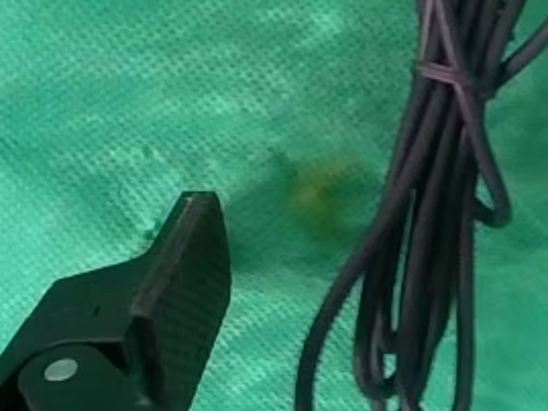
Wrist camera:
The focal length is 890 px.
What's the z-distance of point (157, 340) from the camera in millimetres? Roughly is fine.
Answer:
119
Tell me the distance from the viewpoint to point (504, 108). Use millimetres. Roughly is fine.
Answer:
160
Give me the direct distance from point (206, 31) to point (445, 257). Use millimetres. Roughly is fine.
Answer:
56
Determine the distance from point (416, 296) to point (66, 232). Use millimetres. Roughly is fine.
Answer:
62
